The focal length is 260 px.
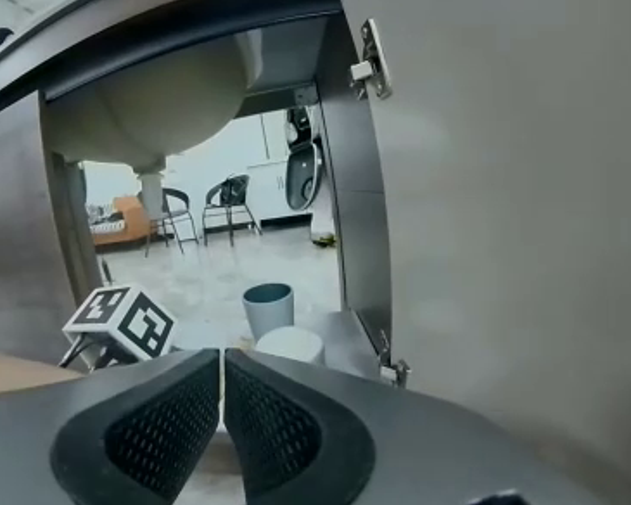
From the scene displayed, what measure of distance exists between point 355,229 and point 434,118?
329 millimetres

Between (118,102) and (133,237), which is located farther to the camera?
(133,237)

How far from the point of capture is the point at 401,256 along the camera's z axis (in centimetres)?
23.6

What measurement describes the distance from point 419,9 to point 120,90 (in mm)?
341

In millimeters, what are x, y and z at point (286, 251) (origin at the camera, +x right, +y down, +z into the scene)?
(-217, -4, 1988)

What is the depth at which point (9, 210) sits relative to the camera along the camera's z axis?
0.178 meters

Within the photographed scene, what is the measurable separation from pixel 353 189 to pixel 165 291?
4.487 ft

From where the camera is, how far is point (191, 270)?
5.689 ft

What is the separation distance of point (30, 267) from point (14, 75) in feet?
0.838

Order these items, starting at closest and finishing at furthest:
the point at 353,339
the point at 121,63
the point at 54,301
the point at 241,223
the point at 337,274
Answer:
the point at 121,63
the point at 54,301
the point at 353,339
the point at 337,274
the point at 241,223

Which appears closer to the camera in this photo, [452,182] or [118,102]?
[452,182]

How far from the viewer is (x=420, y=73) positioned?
14.0cm

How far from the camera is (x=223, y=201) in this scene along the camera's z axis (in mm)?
2584

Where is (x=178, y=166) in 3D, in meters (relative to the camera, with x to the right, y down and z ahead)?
(-1.686, -1.083, 2.867)

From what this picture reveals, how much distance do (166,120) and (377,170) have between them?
1.051 ft

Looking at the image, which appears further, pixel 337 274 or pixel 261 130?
pixel 261 130

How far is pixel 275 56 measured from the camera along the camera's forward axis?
381 millimetres

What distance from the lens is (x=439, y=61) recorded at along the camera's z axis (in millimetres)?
120

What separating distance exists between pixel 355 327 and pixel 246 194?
2445 mm

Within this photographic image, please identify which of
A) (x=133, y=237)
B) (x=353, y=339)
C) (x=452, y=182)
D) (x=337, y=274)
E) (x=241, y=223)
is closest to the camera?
(x=452, y=182)

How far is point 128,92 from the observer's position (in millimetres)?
244

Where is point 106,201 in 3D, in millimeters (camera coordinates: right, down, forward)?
(-2891, -675, 2834)

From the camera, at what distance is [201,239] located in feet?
9.612
